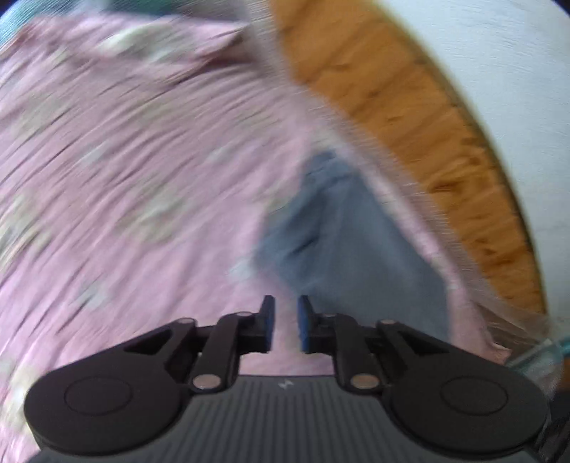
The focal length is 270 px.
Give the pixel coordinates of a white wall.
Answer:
(517,71)

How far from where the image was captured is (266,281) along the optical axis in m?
0.22

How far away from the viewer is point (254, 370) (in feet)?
0.60

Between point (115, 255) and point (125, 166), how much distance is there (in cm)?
7.8

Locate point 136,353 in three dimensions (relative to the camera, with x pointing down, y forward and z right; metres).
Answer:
(0.036, 0.070, -0.048)

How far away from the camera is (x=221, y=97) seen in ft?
0.92

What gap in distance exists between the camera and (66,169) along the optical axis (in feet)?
0.48

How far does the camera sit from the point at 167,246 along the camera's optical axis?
183mm

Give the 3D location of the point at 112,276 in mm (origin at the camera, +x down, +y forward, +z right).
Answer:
(23, 149, -117)

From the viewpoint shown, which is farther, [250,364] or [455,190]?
[455,190]

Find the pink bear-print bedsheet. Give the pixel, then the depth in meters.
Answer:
[143, 178], 0.189 meters

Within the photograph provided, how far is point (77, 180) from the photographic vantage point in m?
0.15

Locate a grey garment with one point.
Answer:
(342, 242)

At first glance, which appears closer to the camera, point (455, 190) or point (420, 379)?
point (420, 379)

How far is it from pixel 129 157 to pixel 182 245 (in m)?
0.09

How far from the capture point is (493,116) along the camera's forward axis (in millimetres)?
310

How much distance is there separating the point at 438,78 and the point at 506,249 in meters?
0.38

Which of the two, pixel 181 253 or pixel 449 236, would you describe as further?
pixel 449 236

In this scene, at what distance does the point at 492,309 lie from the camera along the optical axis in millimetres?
517

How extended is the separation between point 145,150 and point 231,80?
183mm
